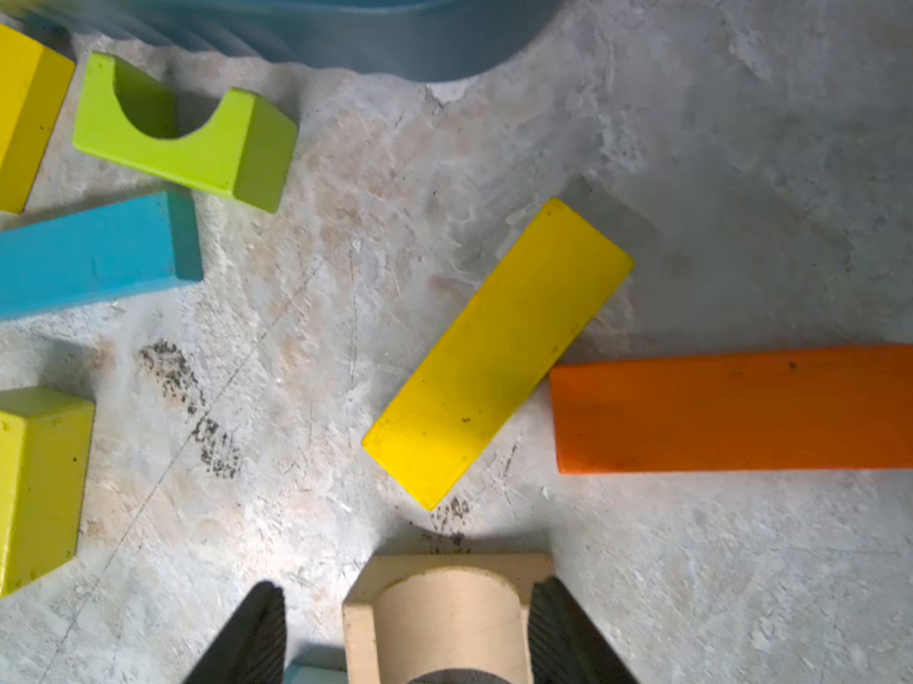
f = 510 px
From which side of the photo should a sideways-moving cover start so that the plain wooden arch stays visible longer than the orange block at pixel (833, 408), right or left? right
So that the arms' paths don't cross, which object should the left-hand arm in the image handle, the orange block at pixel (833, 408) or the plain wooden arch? the plain wooden arch
